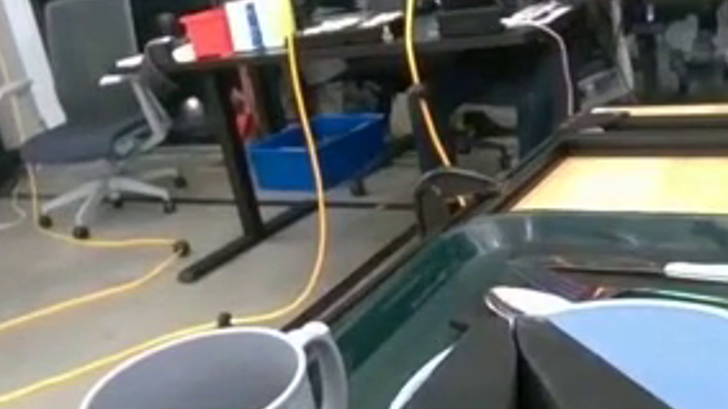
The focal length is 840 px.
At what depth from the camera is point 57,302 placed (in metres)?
3.10

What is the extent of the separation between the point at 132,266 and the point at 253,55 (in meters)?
1.21

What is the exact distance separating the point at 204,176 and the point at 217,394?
13.001ft

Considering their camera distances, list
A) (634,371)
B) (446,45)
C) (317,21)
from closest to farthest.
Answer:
1. (634,371)
2. (446,45)
3. (317,21)

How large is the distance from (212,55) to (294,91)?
0.32 meters

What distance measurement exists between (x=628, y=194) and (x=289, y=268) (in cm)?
234.0

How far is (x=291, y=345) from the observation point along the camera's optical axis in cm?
33.8

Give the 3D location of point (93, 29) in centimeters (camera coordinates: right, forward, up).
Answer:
(-121.1, 384.5, 78.8)

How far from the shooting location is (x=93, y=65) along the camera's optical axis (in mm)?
3862

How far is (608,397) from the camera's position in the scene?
0.08m

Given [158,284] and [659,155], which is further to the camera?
[158,284]

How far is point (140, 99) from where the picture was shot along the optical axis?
12.236 ft

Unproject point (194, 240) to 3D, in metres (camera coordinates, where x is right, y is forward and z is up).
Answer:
(-0.689, 3.463, -0.148)

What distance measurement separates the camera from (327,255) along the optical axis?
9.880 feet

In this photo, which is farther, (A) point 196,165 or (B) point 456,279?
(A) point 196,165

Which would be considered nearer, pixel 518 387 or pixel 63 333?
pixel 518 387

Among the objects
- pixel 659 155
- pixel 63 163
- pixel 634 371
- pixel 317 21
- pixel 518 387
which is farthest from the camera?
pixel 63 163

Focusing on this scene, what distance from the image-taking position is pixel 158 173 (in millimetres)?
4282

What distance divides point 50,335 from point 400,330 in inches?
101.13

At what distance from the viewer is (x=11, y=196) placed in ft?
15.37

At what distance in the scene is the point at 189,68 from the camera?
264.3 centimetres

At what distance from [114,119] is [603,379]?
12.996ft

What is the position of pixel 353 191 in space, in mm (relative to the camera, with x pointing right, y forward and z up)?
(-39, 3585, 54)
